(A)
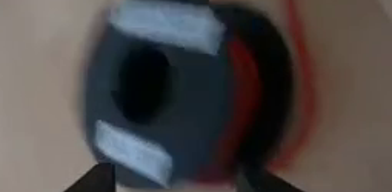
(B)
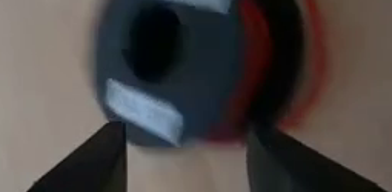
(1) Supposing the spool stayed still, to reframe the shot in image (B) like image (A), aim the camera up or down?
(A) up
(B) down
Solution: (A) up
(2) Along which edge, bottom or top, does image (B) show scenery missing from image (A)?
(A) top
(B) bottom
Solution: (B) bottom
